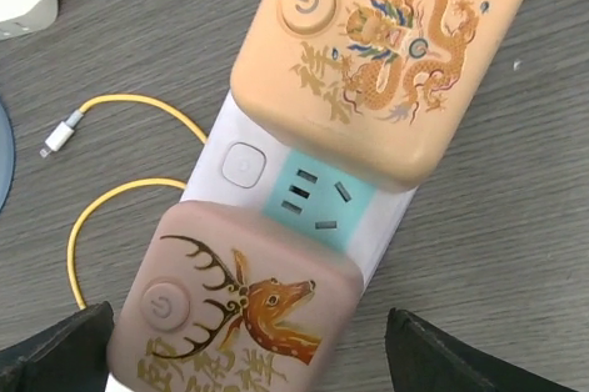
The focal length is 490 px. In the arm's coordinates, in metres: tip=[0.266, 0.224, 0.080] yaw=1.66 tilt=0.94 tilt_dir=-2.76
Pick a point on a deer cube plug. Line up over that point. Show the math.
Deer cube plug: at (238, 310)
Where the gripper would land: (249, 324)
Offset right in the picture ≈ 0.007 m, after correcting for the viewing angle (in raw pixels, the point is left of the landing spot)
Offset up in the picture ≈ 0.006 m
Picture right, in the arm's axes = (cos(yaw), sin(yaw)) = (cos(1.66), sin(1.66)) = (-0.089, 0.996)
Picture up, in the arm's axes = (-sin(yaw), cos(yaw)) = (-0.996, -0.089)
Move = offset right * picture right + offset up * picture up = 0.007 * (-0.089, 0.996) + 0.006 * (-0.996, -0.089) = (-0.007, 0.006) m
Target = tip + move = (0.266, 0.224) + (-0.007, 0.006) = (0.259, 0.230) m
Distance to move = sqrt((-0.007)^2 + 0.006^2) = 0.009 m
Already lined up (within 0.02 m)? 0.009 < 0.02, so yes
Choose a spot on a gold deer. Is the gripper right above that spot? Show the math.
Gold deer: at (263, 302)
Where the gripper would land: (249, 324)
Offset right in the picture ≈ 0.013 m
Offset up in the picture ≈ 0.009 m
Picture right, in the arm's axes = (cos(yaw), sin(yaw)) = (cos(1.66), sin(1.66)) = (-0.089, 0.996)
Picture up, in the arm's axes = (-sin(yaw), cos(yaw)) = (-0.996, -0.089)
Move = offset right * picture right + offset up * picture up = 0.013 * (-0.089, 0.996) + 0.009 * (-0.996, -0.089) = (-0.010, 0.012) m
Target = tip + move = (0.266, 0.224) + (-0.010, 0.012) = (0.256, 0.236) m
Distance to move = sqrt((-0.010)^2 + 0.012^2) = 0.016 m
Lined up (within 0.02 m)? 0.016 < 0.02, so yes
